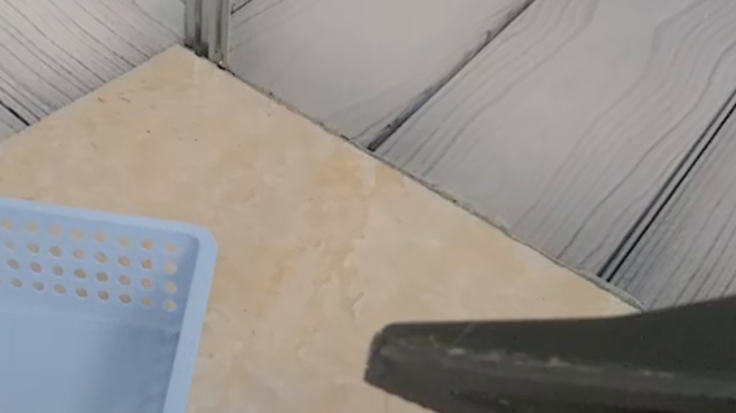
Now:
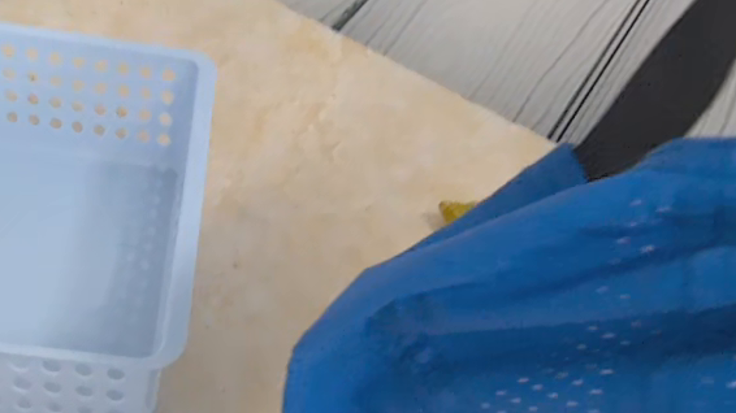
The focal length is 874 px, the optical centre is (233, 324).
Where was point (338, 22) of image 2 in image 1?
[375, 142]
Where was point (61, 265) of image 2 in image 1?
out of view
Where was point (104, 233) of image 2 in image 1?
out of view
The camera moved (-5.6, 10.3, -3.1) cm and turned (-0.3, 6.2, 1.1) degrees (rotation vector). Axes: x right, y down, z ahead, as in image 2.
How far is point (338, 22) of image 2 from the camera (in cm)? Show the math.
In image 1: (375, 142)
Lens distortion: small, but non-square pixels can throw off triangulation
Depth ≈ 79.7 cm
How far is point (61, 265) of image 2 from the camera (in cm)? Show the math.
In image 1: out of view, so can't triangulate
Depth ≈ 51.9 cm
